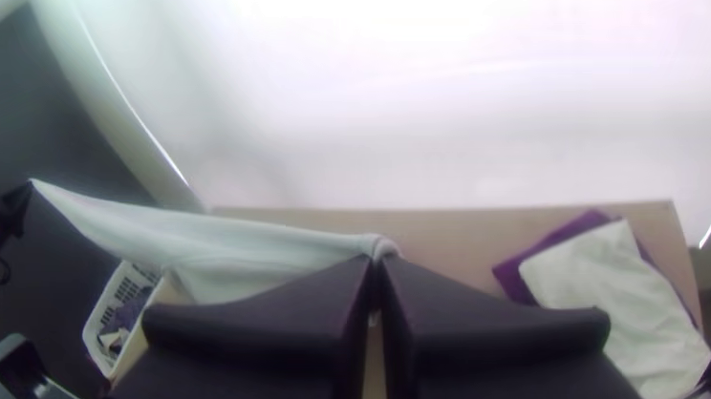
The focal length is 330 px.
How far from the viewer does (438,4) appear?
46.0 centimetres

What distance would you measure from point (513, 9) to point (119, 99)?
136.1 cm

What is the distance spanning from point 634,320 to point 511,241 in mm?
276

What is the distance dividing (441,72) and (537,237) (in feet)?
1.13

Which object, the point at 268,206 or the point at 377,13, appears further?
the point at 268,206

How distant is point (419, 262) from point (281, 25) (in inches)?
21.23

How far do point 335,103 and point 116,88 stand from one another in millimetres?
971

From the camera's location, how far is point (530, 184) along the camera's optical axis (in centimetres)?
65.9

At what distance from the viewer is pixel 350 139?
2.507 feet

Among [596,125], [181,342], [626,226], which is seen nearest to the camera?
[181,342]

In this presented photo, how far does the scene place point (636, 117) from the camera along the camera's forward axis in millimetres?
440

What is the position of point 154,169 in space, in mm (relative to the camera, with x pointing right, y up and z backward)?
(-950, 124, -1334)

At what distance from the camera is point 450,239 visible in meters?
0.58

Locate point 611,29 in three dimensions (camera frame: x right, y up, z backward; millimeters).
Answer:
(414, 272, -358)

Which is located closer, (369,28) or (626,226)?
(626,226)

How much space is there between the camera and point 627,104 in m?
0.43

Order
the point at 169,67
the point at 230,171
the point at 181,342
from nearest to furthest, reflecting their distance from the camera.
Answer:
1. the point at 181,342
2. the point at 169,67
3. the point at 230,171

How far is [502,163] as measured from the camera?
64.9cm

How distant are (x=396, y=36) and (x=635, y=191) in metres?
0.63

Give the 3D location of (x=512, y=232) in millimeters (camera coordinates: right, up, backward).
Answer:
(277, -62, -534)

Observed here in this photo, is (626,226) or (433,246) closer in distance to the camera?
(626,226)

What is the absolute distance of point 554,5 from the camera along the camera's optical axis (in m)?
0.38

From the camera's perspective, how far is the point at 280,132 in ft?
2.73
